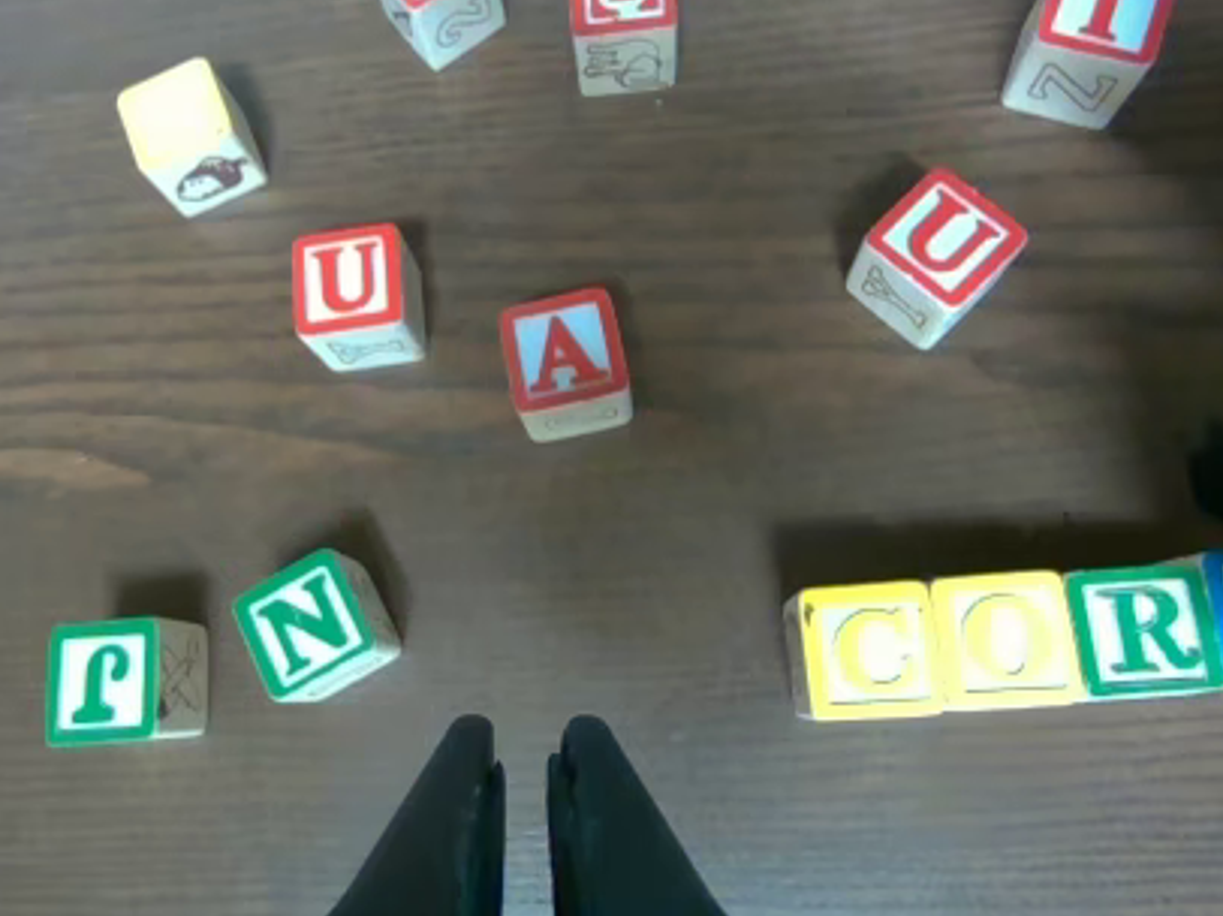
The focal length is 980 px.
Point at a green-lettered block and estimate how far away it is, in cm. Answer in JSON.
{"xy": [317, 634], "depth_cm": 24.4}
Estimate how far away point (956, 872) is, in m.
0.24
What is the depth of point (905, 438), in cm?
26.7
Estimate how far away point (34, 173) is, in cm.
33.1
